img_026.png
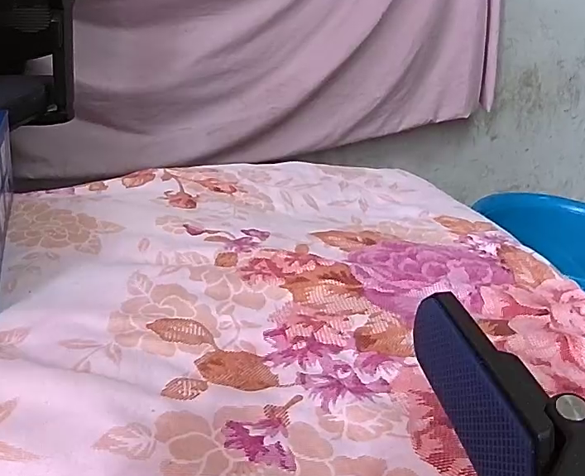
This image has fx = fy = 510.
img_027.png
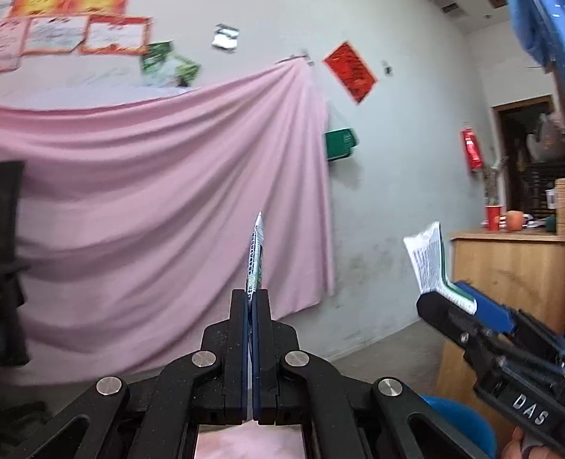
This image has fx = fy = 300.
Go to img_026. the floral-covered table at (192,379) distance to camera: 0.7 ft.
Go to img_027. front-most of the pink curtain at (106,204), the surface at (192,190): The pink curtain at (106,204).
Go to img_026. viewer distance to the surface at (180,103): 3.8 ft.
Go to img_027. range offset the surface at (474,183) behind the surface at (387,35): 2.3 ft.
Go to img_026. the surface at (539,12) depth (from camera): 4.9 ft.
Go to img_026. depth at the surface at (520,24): 4.8 ft.
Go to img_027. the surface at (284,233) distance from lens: 4.0 ft.
